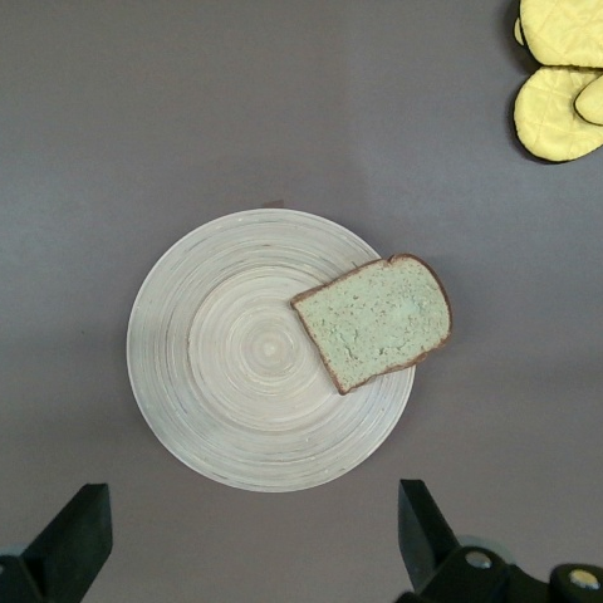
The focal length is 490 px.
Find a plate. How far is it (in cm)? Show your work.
Position in the image: (228, 364)
Endpoints: (220, 217), (308, 488)
Size in the image = sqrt((308 - 220)**2 + (488 - 217)**2) = 285 px
Physical size ~ 30.3 cm
Depth = focal length * physical size / size in the image = 490 * 30.3 / 285 = 52.1 cm
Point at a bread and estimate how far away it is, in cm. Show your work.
Position in the image: (374, 322)
Endpoints: (317, 347), (444, 289)
Size in the image = sqrt((444 - 317)**2 + (347 - 289)**2) = 140 px
Physical size ~ 14.0 cm
Depth = focal length * physical size / size in the image = 490 * 14.0 / 140 = 49.0 cm
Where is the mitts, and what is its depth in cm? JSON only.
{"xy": [592, 76], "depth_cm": 49.2}
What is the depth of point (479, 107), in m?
0.51
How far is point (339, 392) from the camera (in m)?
0.52
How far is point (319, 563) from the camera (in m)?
0.57
